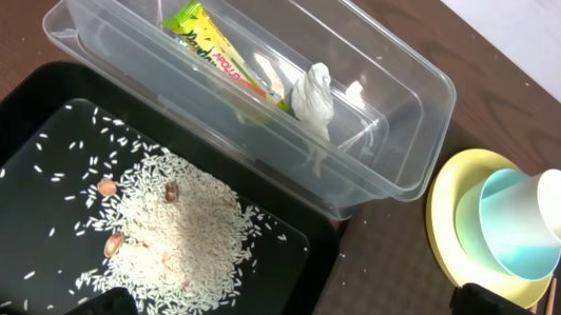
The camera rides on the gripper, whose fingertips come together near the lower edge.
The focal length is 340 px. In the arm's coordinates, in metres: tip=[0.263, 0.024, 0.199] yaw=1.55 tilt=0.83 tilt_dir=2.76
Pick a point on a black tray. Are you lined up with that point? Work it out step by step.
Black tray: at (6, 209)
Going straight down, the gripper lands at: (197, 294)
Gap right in the picture ≈ -0.142 m
Gap up in the picture ≈ 0.058 m
Picture right, in the arm's axes = (cos(yaw), sin(yaw)) = (cos(1.55), sin(1.55)) = (0.021, 1.000)
Picture up, in the arm's axes = (-sin(yaw), cos(yaw)) = (-1.000, 0.021)
Move = gap right × picture right + gap up × picture up = -0.142 × (0.021, 1.000) + 0.058 × (-1.000, 0.021) = (-0.061, -0.141) m
Target = tip + move = (0.263, 0.024) + (-0.061, -0.141) = (0.202, -0.117) m
Distance to move = √((-0.061)² + (-0.141)²) = 0.154 m
Lined up (within 0.02 m)? 0.154 ≥ 0.02, so no
